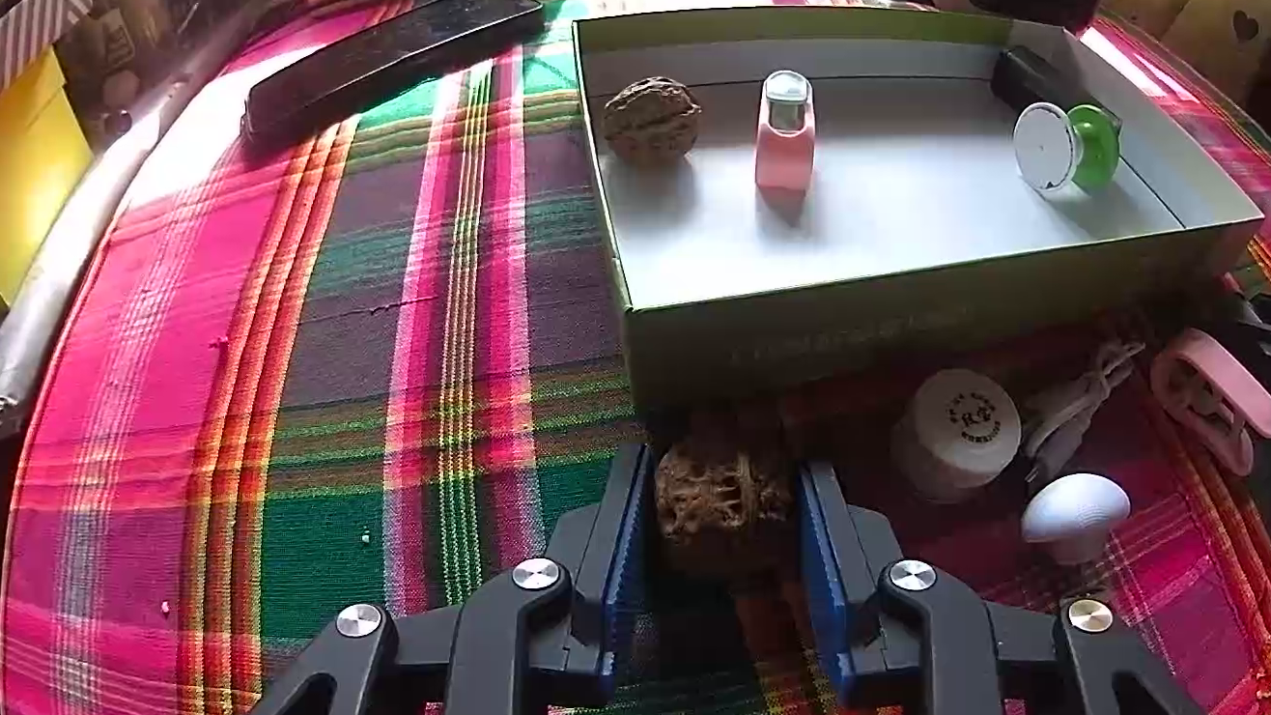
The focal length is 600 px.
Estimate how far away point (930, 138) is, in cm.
21.9
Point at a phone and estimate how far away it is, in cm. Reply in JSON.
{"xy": [466, 27], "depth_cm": 25.0}
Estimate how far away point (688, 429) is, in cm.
13.5
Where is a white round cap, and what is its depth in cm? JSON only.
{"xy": [1045, 141], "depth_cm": 19.2}
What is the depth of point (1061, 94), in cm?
21.3
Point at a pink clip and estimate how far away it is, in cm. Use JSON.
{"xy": [1200, 386], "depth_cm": 13.6}
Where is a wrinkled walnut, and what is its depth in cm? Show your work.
Location: (653, 119)
Edges: (613, 150), (692, 94)
Apparent size = sqrt((692 - 613)^2 + (150 - 94)^2) = 97 px
Physical size: about 3.1 cm
Distance from the camera = focal length * physical size / apparent size = 600 * 3.1 / 97 = 19.2 cm
